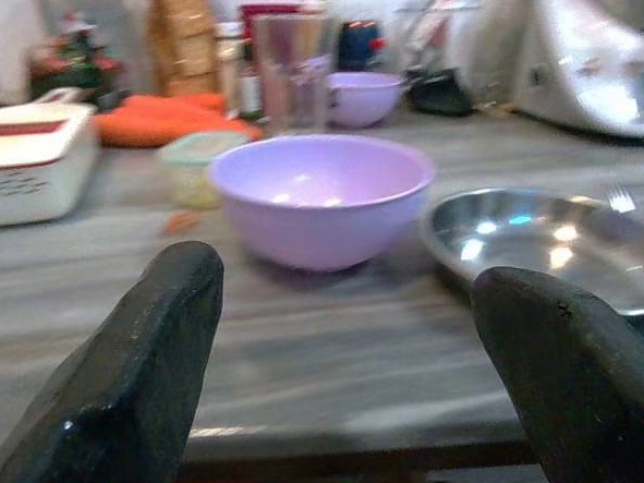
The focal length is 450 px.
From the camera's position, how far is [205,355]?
0.301 feet

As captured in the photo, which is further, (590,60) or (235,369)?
(590,60)

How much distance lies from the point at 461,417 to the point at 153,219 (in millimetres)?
281

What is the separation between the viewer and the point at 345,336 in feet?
0.77

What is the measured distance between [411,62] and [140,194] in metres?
0.51

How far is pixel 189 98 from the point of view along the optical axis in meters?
0.65

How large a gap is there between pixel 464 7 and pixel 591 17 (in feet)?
0.63

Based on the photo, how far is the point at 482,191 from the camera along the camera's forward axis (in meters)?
0.32

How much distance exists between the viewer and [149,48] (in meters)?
0.66

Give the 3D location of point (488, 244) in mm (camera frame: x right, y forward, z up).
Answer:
(113, 299, -2)

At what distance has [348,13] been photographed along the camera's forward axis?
2.383 ft

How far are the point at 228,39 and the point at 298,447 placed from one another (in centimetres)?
61.1

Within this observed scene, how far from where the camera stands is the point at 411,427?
19.0 cm

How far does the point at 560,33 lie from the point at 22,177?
0.62 m

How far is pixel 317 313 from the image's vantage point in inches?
9.95

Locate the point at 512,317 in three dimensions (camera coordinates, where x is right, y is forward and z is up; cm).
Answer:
(3.8, 8.8, -1.5)

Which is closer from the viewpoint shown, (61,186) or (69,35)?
(61,186)

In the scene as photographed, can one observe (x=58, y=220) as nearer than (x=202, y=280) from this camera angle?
No

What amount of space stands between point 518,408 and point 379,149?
258 millimetres

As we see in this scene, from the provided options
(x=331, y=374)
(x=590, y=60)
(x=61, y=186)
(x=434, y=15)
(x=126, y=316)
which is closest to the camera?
(x=126, y=316)

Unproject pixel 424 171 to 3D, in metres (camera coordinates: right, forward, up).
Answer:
(0.066, 0.284, 0.045)

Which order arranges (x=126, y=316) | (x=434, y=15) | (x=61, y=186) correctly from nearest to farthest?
(x=126, y=316), (x=61, y=186), (x=434, y=15)

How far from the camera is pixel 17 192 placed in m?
0.33
